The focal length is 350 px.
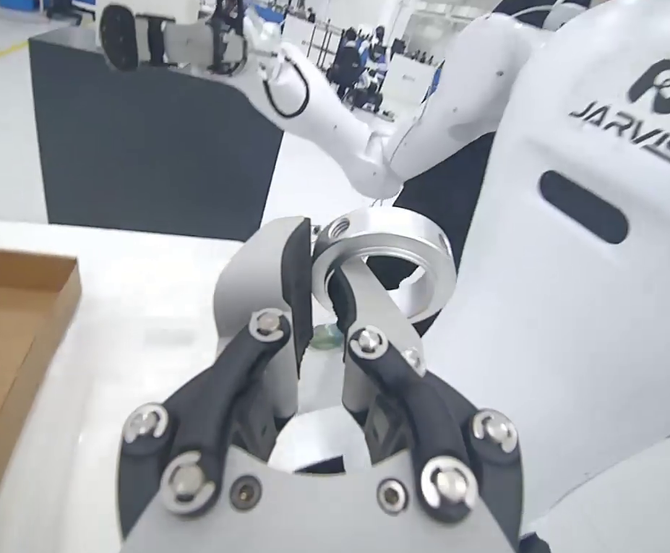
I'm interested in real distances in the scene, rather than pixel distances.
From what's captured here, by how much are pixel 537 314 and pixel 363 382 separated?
232 mm

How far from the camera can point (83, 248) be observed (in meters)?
0.56

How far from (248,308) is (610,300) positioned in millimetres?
227

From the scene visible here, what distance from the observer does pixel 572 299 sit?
0.24 m

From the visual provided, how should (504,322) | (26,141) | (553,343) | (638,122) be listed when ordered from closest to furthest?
(638,122), (553,343), (504,322), (26,141)

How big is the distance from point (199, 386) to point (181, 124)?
1.18 metres

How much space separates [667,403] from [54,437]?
0.53m

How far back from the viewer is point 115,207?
3.807 feet

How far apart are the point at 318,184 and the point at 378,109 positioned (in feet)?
13.24

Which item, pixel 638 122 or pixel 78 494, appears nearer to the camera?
pixel 638 122

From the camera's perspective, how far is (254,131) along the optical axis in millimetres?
1121

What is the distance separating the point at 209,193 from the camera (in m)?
1.23

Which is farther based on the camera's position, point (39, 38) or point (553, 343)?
point (39, 38)

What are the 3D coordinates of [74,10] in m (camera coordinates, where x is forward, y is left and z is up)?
(4.692, 4.094, 4.170)

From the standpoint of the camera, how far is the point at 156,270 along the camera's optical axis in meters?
0.58

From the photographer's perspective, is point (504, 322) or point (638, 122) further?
point (504, 322)

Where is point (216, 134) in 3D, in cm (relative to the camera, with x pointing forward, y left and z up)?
(109.1, 39.1, 46.8)

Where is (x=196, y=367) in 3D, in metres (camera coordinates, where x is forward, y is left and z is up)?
(0.469, 0.188, -0.125)

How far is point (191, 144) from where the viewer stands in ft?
3.56

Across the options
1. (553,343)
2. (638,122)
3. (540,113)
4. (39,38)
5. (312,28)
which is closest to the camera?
(638,122)

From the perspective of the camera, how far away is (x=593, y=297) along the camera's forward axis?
22.4 centimetres

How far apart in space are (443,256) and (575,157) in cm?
16.3

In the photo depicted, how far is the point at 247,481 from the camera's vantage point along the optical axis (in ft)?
0.20
